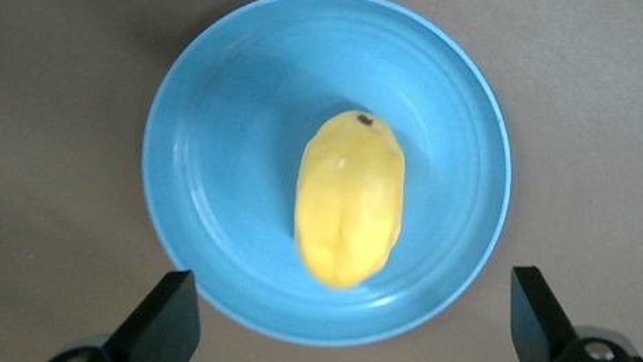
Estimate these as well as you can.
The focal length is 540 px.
To line up sideways with the blue plate seen at (222, 149), should the gripper move to the left or to the right?
=> left
Taking the blue plate seen at (222, 149) as the fixed target, in which direction, right or left, must the yellow-orange potato seen at (348, 199) travel within the frame?
=> left
Which vertical direction in the image takes the gripper away from the blue plate seen at (222, 149), down or up?
=> down
